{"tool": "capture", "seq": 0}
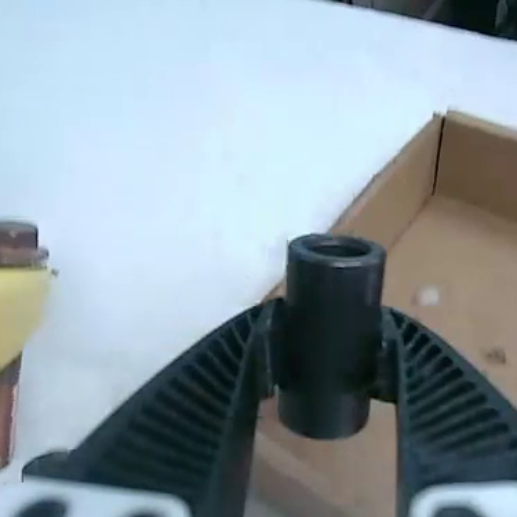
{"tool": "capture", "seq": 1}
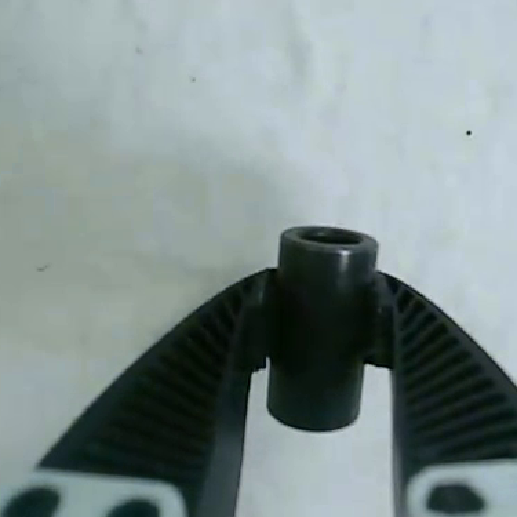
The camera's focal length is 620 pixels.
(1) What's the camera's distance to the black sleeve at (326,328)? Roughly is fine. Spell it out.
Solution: Twelve centimetres.
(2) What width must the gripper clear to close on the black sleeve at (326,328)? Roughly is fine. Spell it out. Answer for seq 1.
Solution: Two centimetres.
